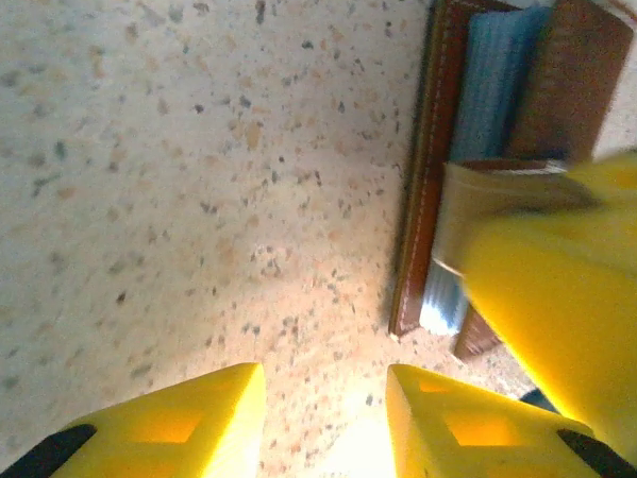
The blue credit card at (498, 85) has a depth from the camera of 104 millimeters.
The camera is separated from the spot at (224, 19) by 78 millimeters.
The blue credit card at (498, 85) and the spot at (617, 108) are 130 millimeters apart.
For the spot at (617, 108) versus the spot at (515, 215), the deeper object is the spot at (617, 108).
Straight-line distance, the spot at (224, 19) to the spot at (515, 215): 66 millimeters.
